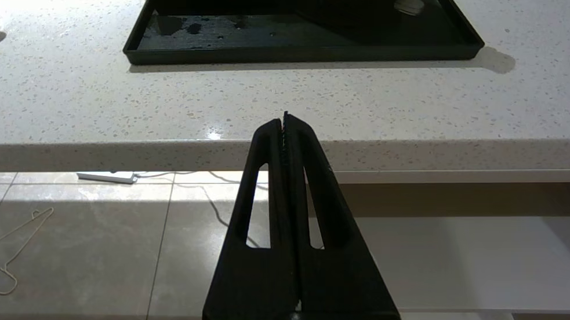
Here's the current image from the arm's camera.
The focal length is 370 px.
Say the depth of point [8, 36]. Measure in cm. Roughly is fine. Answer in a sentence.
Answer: The camera is separated from point [8, 36] by 39 cm.
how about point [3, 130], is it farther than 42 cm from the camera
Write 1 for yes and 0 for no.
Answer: 0
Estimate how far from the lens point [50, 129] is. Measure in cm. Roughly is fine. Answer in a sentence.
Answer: The range from the camera to point [50, 129] is 30 cm.
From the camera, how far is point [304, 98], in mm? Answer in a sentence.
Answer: Along the camera's viewing axis, point [304, 98] is 329 mm out.
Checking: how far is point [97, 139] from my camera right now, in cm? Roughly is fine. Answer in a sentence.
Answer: Point [97, 139] has a depth from the camera of 30 cm.
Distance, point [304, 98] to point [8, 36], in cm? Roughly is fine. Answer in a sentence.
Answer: The vector from point [304, 98] to point [8, 36] has a length of 35 cm.
